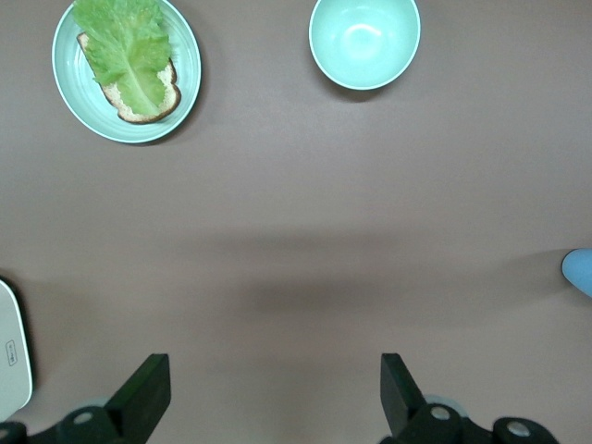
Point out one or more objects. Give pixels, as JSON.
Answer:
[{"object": "sky blue cup", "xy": [579, 270]}]

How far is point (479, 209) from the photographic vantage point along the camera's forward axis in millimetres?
522

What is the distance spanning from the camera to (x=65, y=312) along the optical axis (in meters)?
0.569

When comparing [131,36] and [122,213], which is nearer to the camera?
[131,36]

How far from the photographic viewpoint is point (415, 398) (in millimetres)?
115

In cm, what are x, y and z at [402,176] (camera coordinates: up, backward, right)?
(7.2, -51.6, 15.0)

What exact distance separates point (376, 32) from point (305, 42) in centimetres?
9.4

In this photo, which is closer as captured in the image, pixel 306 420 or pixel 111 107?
pixel 111 107

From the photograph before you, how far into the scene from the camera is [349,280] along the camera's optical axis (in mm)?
547

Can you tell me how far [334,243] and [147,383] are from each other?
42.3cm

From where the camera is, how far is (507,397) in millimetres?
578

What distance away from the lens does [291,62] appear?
0.491 meters

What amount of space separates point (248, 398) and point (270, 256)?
0.246 meters

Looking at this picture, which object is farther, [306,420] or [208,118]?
[306,420]

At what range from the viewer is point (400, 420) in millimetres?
119

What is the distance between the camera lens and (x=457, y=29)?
1.567 feet

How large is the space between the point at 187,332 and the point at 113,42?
0.428m

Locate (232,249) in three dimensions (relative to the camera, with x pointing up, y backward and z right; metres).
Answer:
(-0.035, -0.542, -0.100)
